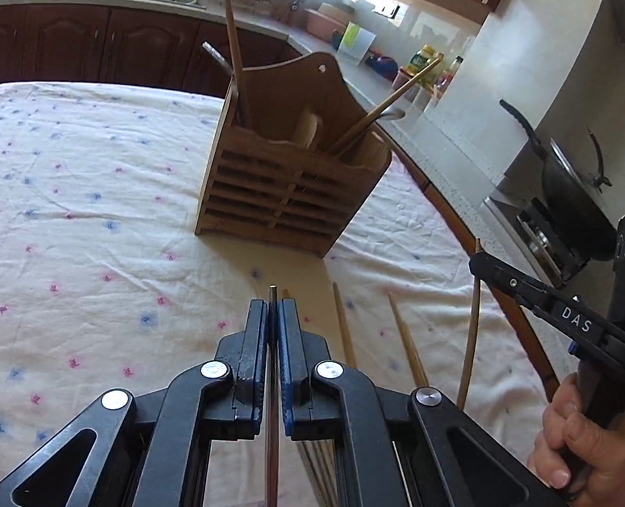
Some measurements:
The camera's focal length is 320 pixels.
Distance of the point at (357,223) from the lens (meters)? Round it. -> 0.42 meters
Between the point at (129,35) and the point at (435,362), how far is it (meters)? Round it. -> 1.31 meters
Depth estimate for the point at (129,35), please. Measure in meters. Round it. -> 0.83 meters
